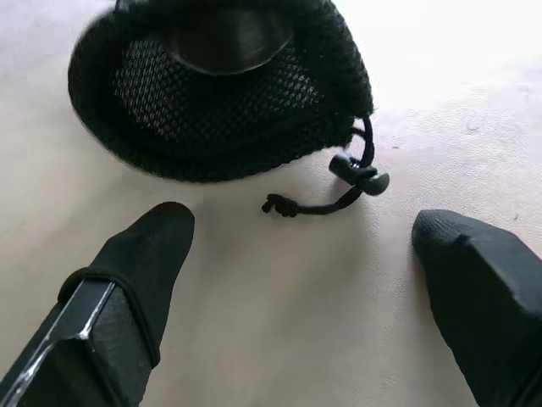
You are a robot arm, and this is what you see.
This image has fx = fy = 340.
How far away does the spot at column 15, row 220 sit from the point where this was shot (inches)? approx. 4.5 inches
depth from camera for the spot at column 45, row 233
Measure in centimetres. approx. 11.1 centimetres
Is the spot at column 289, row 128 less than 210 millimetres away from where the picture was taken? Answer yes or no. yes
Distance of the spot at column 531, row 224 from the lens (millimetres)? approx. 99 millimetres
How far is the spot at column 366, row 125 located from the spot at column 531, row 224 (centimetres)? approx. 5.7 centimetres
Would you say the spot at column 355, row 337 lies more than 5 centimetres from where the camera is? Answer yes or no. yes
